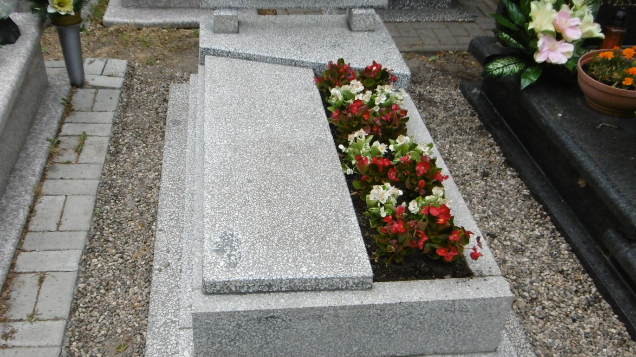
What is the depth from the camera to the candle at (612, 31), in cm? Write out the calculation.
Opposite edges: (623, 9), (609, 49)
True span across the line of sight ≈ 18.9 cm
Apparent span = √((623 − 609)² + (49 − 9)²) = 42 px
Focal length ≈ 660 px
Distance from the camera = focal length × true span ÷ apparent span = 660 × 18.9 ÷ 42 = 297.0 cm
